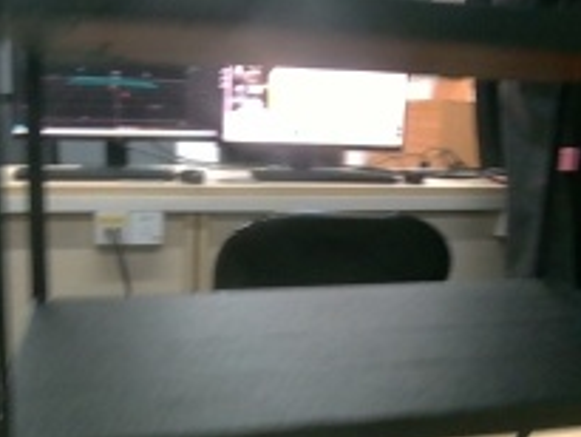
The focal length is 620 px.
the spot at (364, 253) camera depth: 1.08 meters
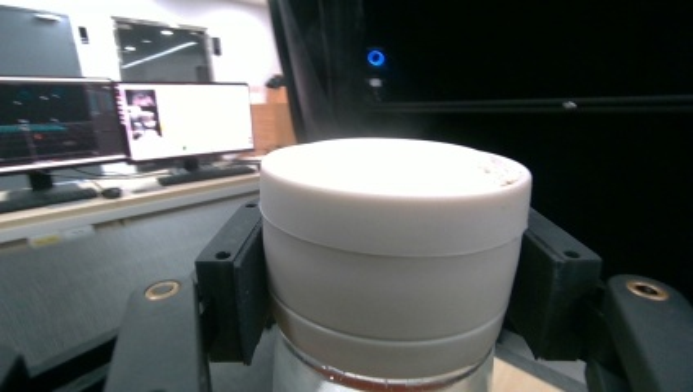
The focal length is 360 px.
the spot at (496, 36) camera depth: 1.11 meters
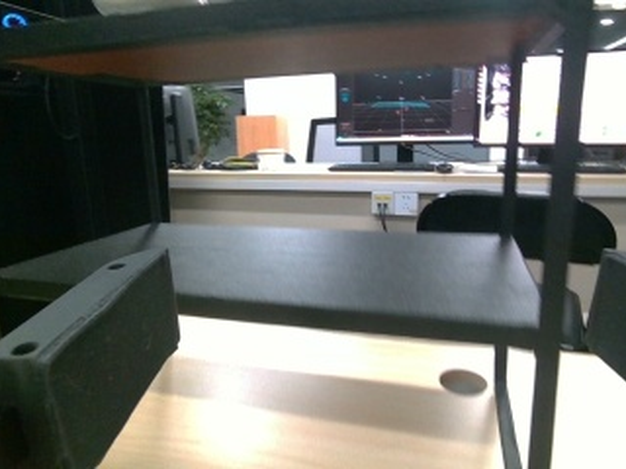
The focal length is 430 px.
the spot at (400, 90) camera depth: 1.72 meters
